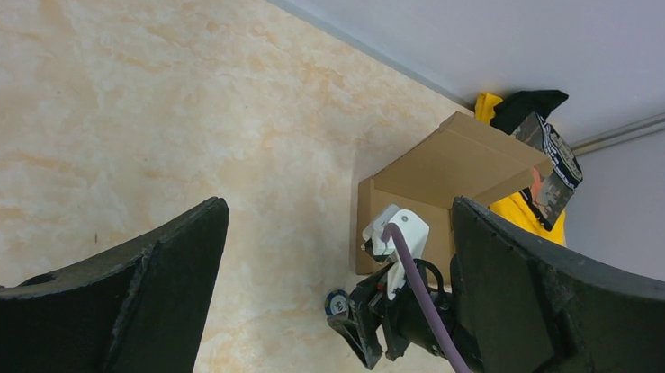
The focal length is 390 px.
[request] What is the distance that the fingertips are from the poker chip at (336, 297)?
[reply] 36.7 cm
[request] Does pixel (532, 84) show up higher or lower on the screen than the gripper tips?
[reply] higher
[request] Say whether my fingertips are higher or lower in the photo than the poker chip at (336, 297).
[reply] higher
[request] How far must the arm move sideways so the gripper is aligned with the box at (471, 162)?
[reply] 18.1 cm right
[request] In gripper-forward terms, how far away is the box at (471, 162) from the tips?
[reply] 25.7 cm
